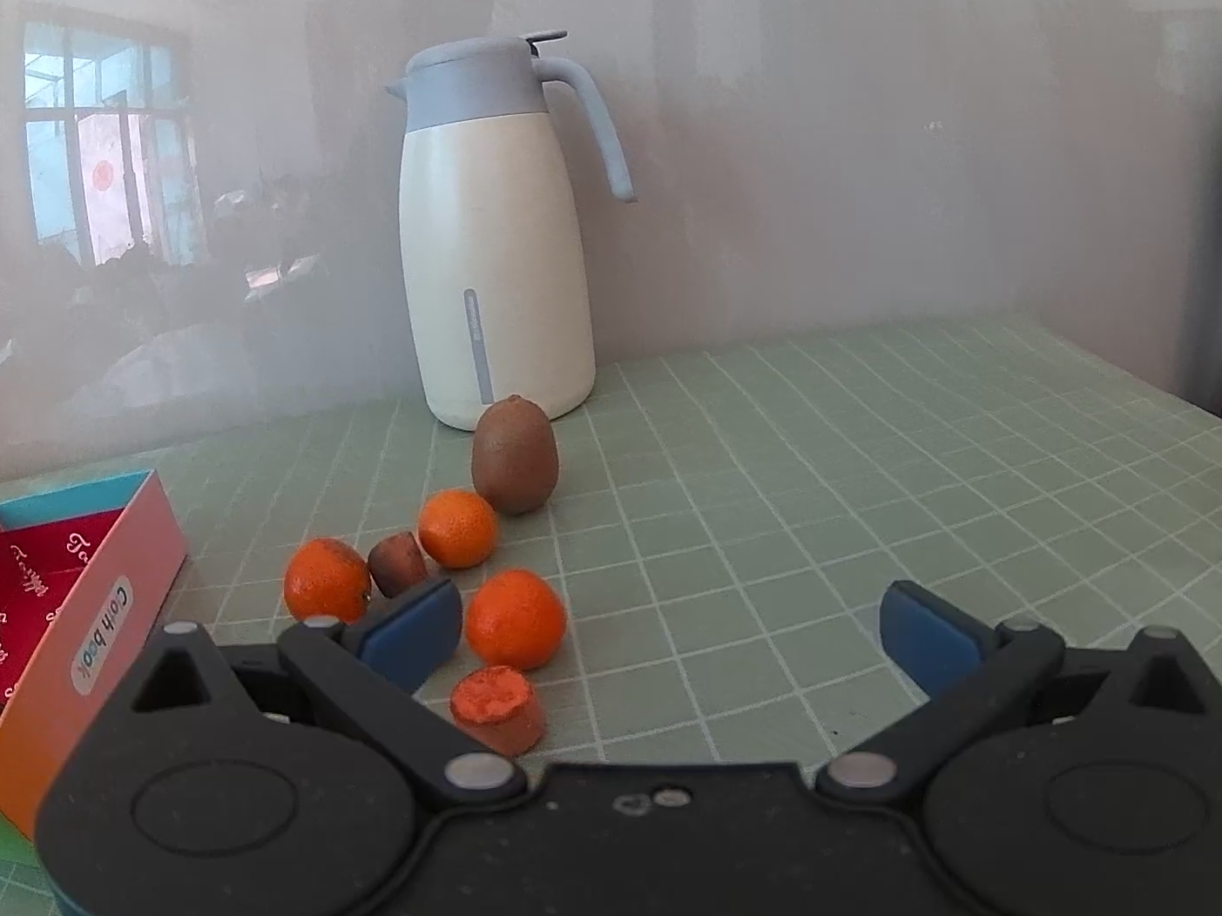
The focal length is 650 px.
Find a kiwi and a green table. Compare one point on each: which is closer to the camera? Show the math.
Kiwi: at (514, 454), depth ~ 31.5 cm
Green table: at (862, 450), depth ~ 37.7 cm
Compare the depths: 31.5 < 37.7
Closer: kiwi
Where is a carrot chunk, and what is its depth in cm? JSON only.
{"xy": [497, 708], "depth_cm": 19.1}
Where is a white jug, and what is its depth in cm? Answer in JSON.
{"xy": [497, 232], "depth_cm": 38.1}
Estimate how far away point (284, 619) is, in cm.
26.0
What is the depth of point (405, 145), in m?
0.377
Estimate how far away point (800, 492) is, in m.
0.341
